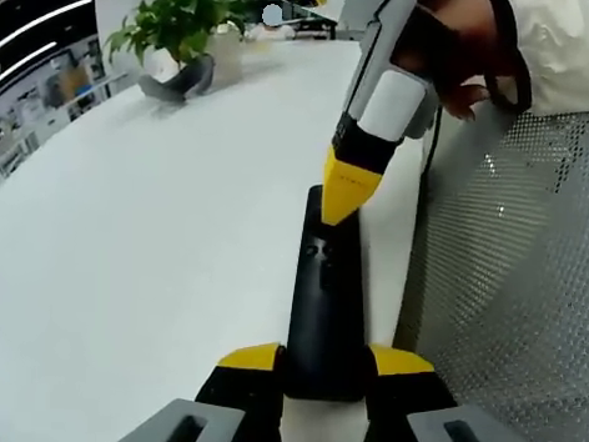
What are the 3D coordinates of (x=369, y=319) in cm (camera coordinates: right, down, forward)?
(4.1, 5.5, 13.6)

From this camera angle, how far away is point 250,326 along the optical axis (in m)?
0.141

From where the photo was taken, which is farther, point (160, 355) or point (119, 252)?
point (119, 252)

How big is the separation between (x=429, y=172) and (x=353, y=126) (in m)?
0.147

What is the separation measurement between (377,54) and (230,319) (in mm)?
155

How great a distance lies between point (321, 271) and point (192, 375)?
0.309 ft

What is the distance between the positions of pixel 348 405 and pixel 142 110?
65.7cm

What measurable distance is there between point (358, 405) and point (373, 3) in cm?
18.9

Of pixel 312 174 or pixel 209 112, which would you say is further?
pixel 209 112

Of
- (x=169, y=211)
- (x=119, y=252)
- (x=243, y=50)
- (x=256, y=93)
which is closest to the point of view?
(x=119, y=252)

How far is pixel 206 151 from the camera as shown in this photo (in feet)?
0.975

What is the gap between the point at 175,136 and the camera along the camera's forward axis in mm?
348

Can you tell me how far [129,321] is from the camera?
0.476 feet

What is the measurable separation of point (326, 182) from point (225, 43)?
0.542 metres

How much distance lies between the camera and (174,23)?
41.5cm

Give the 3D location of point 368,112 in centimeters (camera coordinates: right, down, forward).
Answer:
(3.0, -4.5, 10.0)

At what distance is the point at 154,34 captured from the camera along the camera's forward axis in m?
0.416

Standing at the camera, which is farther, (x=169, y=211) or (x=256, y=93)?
(x=256, y=93)

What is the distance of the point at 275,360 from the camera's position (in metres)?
0.092

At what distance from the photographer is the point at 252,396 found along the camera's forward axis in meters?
0.068

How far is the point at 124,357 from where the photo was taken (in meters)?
0.126

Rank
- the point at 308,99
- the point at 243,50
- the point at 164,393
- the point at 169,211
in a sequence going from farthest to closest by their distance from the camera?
1. the point at 243,50
2. the point at 308,99
3. the point at 169,211
4. the point at 164,393

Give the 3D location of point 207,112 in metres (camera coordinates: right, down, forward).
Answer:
(-0.151, -0.179, 0.405)
